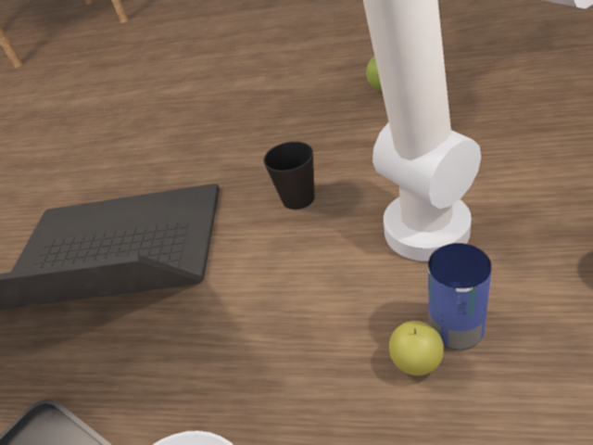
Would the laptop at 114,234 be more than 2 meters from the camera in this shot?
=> No.
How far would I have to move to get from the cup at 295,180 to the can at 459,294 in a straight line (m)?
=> 0.346
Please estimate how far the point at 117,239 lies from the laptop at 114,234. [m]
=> 0.019
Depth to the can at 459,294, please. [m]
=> 0.532
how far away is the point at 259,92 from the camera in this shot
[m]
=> 1.182
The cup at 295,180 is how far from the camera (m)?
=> 0.795
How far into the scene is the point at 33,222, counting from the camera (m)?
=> 0.965
